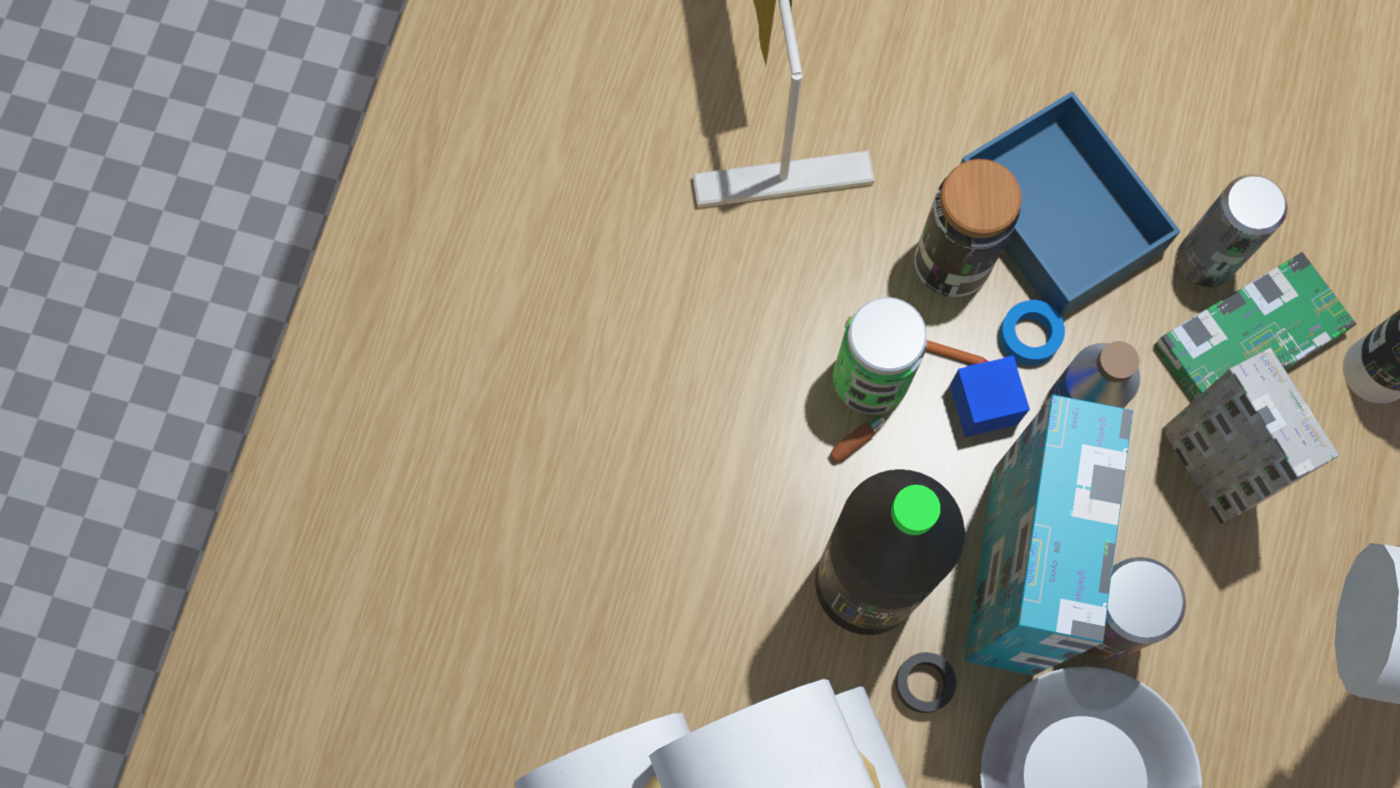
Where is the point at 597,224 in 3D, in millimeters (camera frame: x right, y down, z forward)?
(-92, -152, 1408)

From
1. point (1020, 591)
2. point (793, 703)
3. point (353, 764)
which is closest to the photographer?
point (793, 703)

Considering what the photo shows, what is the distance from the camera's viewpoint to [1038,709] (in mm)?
1281

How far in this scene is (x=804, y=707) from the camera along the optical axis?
0.826 m

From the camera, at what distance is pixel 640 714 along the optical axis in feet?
4.237

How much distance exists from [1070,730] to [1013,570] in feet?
0.702

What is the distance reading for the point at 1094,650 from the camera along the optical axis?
4.188 feet

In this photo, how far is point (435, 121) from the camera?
1435 mm

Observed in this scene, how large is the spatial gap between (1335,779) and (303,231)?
4.903 feet

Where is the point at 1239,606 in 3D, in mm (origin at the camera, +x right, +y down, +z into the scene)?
(451, 178, 1316)

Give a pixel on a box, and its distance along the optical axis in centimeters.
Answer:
(1248,436), 120.7 centimeters

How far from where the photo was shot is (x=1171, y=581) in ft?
3.934

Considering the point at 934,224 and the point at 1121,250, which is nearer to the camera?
the point at 934,224

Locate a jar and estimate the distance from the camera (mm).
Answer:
(879, 355), 1241 mm

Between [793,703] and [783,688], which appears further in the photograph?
[783,688]

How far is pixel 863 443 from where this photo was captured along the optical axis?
134.4 centimetres

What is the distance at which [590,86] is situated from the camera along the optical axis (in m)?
1.445

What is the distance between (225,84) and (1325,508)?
1.599 metres

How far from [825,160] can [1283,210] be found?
39.0 centimetres
